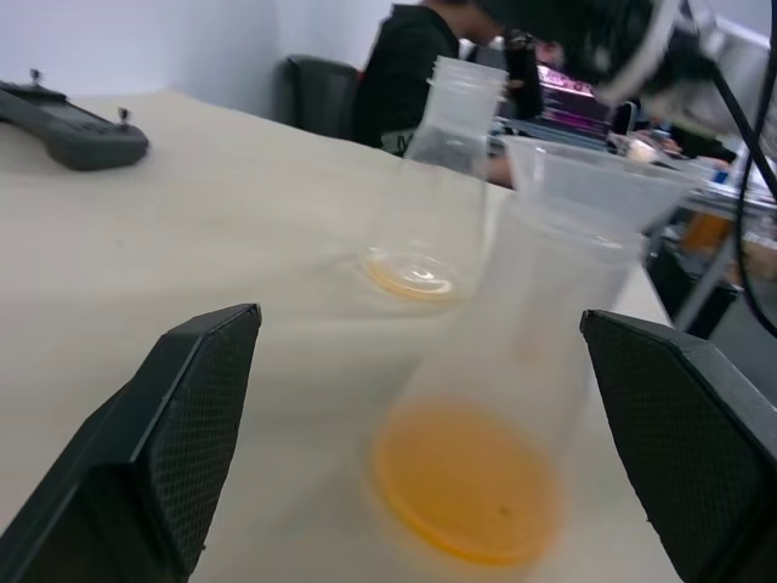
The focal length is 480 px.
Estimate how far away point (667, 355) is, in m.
0.073
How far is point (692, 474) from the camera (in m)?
0.066
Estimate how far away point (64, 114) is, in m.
0.459
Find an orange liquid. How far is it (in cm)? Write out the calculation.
Location: (508, 507)
Edge pixels: (384, 426), (554, 539)
Span in the image = sqrt((554 - 384)^2 + (539 - 426)^2) = 204 px
True span: about 8.2 cm
Depth = focal length * true span / span in the image = 480 * 8.2 / 204 = 19.3 cm
